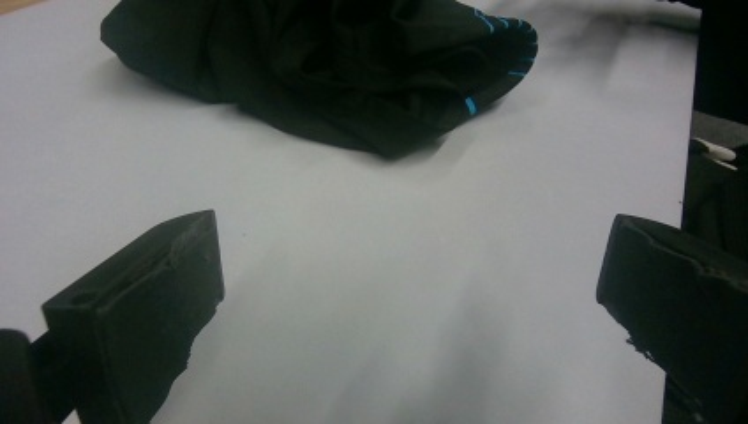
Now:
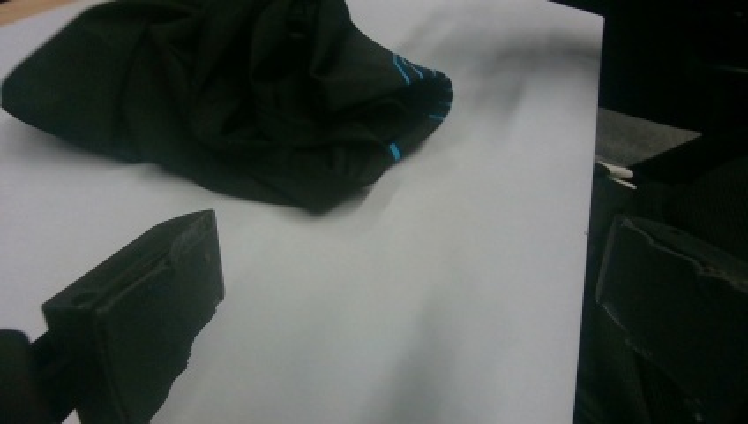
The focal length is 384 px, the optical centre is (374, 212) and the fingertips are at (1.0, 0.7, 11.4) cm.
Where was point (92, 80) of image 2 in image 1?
[181, 18]
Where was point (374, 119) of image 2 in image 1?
[454, 68]
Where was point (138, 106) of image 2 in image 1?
[222, 47]
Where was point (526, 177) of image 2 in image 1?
[613, 142]
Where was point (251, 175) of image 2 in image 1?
[324, 118]
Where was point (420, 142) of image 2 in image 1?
[498, 99]
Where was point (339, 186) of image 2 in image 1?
[413, 133]
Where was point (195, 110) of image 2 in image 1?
[276, 48]
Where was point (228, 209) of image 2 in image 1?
[299, 151]
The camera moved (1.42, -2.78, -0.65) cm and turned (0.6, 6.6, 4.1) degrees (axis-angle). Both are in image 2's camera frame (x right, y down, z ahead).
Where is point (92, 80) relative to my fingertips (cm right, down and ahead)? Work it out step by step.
Same point in image 1: (181, 18)
Lens distortion: small
Without the rotation = (181, 18) rotated by (-0.6, -6.6, -4.1) degrees = (109, 26)
Shift in y = 26 - 80 = -54 px
Pixels from centre = 26 - 212 = -186 px
Depth = (focal length * move down - pixels from centre * move ahead) / shift = (384 * (-2.78) - (-186) * (-0.65)) / (-54) = (-1067.52 - 120.9) / (-54) = -1188.42 / (-54) = 22.0 cm
Right of the camera = (x - centre x) * depth / focal length = (92 - 374) * 22.0 / 384 = -16.2 cm
Down from the camera = (y - centre y) * depth / focal length = (80 - 212) * 22.0 / 384 = -7.6 cm
Offset = (right, down, depth) - fingertips = (-16.2, -7.6, 22.0) - (1.0, 0.7, 11.4) = (-17.2, -8.3, 10.6) cm
Between the fingers? no
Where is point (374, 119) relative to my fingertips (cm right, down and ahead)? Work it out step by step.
Same point in image 1: (454, 68)
Lens distortion: small
Without the rotation = (454, 68) rotated by (-0.6, -6.6, -4.1) degrees = (398, 71)
Shift in y = 71 - 119 = -48 px
Pixels from centre = 71 - 212 = -141 px
Depth = (focal length * move down - pixels from centre * move ahead) / shift = (384 * (-2.78) - (-141) * (-0.65)) / (-48) = (-1067.52 - 91.65) / (-48) = -1159.17 / (-48) = 24.1 cm
Right of the camera = (x - centre x) * depth / focal length = (374 - 374) * 24.1 / 384 = 0.0 cm
Down from the camera = (y - centre y) * depth / focal length = (119 - 212) * 24.1 / 384 = -5.8 cm
Offset = (right, down, depth) - fingertips = (0.0, -5.8, 24.1) - (1.0, 0.7, 11.4) = (-1.0, -6.5, 12.7) cm
Between the fingers? no
